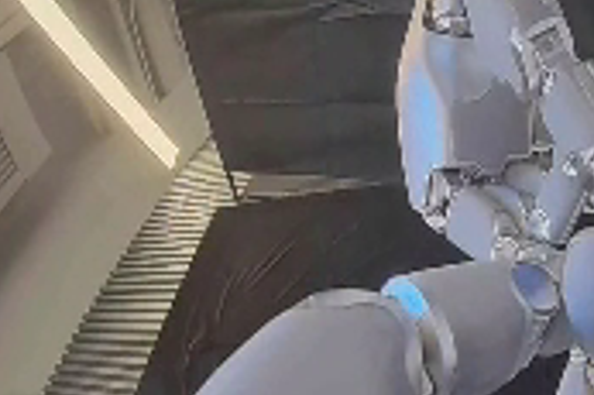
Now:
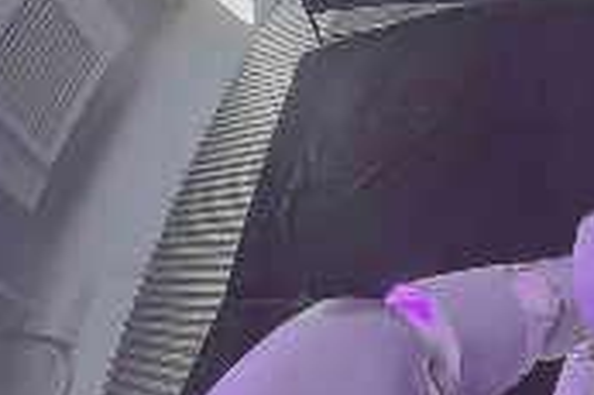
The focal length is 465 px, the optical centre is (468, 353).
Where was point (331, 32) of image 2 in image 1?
[246, 193]
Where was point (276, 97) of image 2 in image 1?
[186, 248]
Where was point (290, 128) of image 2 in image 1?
[197, 282]
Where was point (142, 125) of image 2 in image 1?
[51, 250]
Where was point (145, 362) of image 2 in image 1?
out of view
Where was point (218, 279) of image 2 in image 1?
out of view
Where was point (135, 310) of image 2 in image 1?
out of view
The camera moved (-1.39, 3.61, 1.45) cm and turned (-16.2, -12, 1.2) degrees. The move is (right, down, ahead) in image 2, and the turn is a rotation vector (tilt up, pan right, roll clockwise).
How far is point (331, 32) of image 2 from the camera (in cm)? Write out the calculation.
In image 1: (246, 193)
Lens distortion: too large to triangulate
Depth by eye ≈ 143.5 cm
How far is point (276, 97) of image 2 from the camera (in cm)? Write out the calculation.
In image 1: (186, 248)
Lens distortion: too large to triangulate
Depth by eye ≈ 148.9 cm
